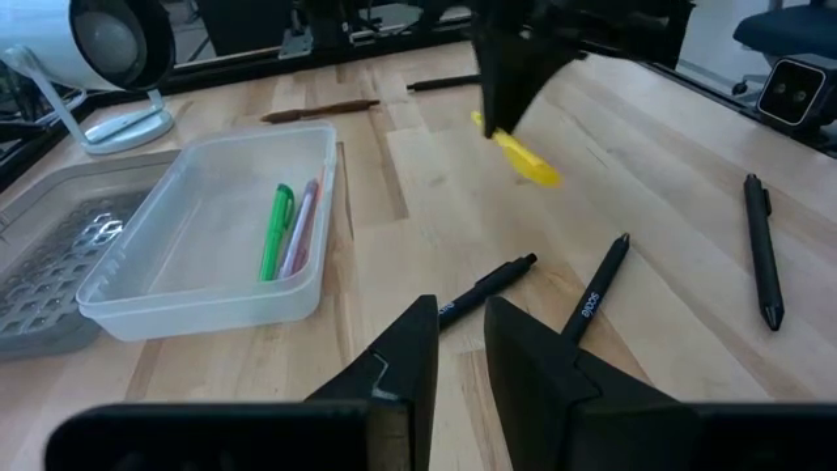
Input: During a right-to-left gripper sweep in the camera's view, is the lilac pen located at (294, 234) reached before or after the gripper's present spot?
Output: after
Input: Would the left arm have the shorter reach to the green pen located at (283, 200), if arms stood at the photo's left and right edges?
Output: yes
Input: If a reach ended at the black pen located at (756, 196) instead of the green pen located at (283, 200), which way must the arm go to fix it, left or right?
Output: left
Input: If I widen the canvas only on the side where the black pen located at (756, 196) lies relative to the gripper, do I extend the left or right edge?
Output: right
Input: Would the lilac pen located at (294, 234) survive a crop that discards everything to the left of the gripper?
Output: no
